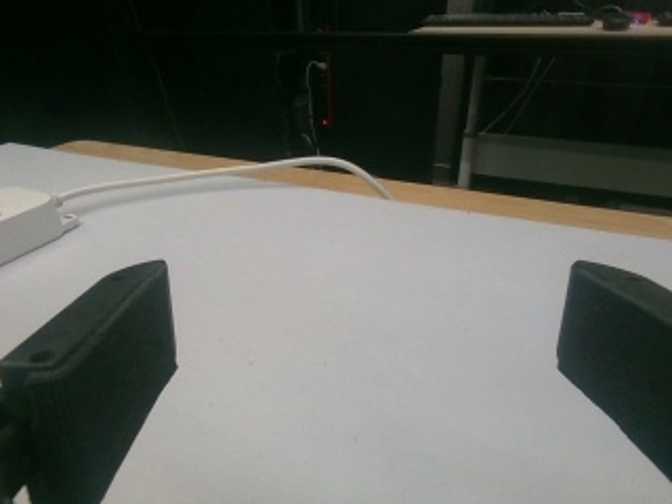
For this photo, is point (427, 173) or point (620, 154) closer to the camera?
point (620, 154)
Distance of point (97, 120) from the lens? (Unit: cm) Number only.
142
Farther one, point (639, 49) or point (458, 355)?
point (639, 49)
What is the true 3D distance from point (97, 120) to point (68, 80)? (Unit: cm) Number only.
15
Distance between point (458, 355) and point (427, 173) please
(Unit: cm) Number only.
189
